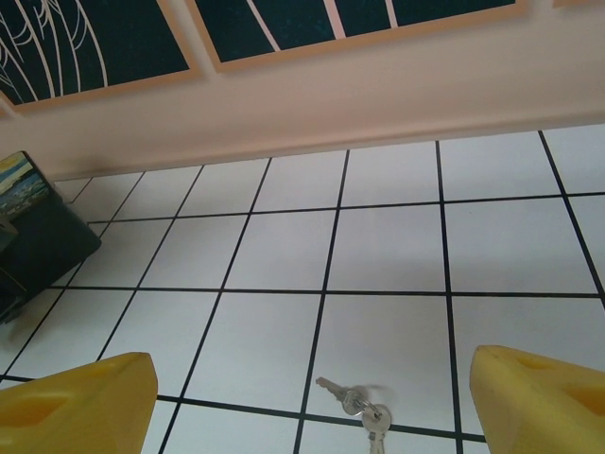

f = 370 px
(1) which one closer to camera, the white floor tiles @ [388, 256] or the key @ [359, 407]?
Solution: It's the key.
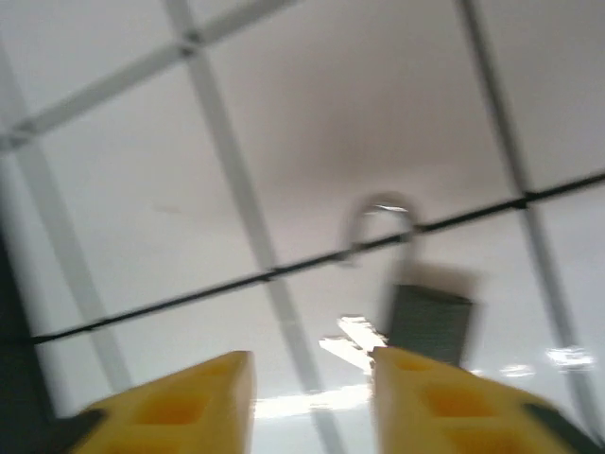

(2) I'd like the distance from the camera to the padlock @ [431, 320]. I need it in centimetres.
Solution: Roughly 14 centimetres from the viewpoint.
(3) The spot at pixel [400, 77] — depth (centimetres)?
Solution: About 13 centimetres.
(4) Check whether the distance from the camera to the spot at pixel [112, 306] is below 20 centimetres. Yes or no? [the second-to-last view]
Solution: No
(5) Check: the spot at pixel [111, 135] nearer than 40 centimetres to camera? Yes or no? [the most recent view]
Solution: Yes
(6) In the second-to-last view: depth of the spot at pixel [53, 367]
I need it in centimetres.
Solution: That's 34 centimetres.
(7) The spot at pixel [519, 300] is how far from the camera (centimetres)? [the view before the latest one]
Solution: It's roughly 27 centimetres from the lens.
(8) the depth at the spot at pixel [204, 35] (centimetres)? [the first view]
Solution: 42 centimetres or so.
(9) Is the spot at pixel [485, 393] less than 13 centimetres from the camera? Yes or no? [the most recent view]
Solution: Yes
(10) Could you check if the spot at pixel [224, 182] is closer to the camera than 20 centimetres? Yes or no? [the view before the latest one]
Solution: No
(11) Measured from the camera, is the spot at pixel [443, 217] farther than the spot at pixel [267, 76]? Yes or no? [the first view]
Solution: No
